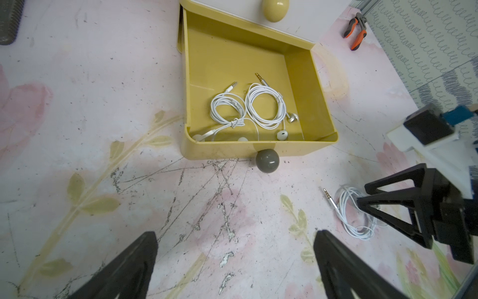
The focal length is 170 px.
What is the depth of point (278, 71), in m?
0.306
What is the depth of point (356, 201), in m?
0.266
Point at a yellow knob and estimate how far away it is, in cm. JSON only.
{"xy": [276, 14], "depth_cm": 18.1}
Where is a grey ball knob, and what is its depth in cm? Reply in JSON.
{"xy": [268, 157], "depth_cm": 19.7}
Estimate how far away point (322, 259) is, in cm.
8.9
